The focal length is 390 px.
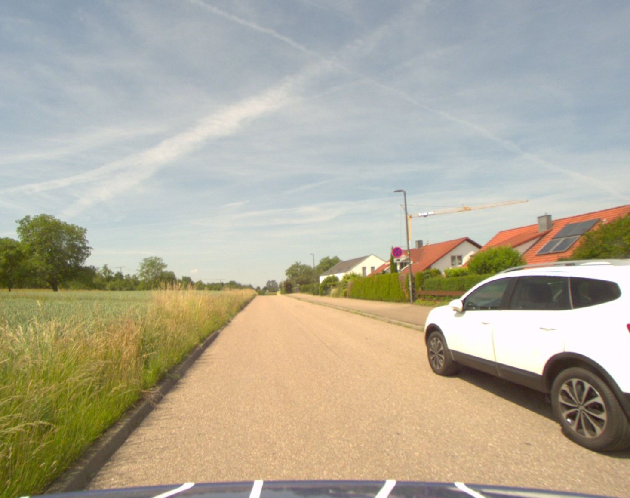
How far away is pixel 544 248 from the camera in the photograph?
3374 cm

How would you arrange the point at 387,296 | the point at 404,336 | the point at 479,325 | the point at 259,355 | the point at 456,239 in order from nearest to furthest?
the point at 479,325 → the point at 259,355 → the point at 404,336 → the point at 387,296 → the point at 456,239

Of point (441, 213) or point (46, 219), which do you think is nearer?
point (46, 219)

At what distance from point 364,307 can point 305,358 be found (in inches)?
606

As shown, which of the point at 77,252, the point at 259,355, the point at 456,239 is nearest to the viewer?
the point at 259,355

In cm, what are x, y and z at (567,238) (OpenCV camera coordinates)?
(1869, -59, 3314)

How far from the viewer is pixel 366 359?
8.33 m

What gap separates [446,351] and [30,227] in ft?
264

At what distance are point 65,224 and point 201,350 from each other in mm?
74319

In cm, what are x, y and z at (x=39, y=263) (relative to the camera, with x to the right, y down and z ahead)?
(-5033, 257, 6465)

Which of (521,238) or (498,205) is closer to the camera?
(521,238)

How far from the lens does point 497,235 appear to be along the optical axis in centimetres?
4241

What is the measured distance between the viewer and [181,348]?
7543mm

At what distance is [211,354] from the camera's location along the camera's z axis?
9126 mm

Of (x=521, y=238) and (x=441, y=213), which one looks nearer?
(x=521, y=238)

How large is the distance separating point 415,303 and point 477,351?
58.5 ft

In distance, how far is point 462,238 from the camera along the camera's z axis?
48486 mm

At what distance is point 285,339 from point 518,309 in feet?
25.9

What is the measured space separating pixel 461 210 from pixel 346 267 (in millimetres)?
27376

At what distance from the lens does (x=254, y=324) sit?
16366 millimetres

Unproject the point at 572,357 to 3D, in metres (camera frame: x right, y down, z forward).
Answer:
(2.20, 0.97, 3.72)

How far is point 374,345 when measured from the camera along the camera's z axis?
33.3 ft

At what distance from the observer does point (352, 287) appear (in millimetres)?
36082
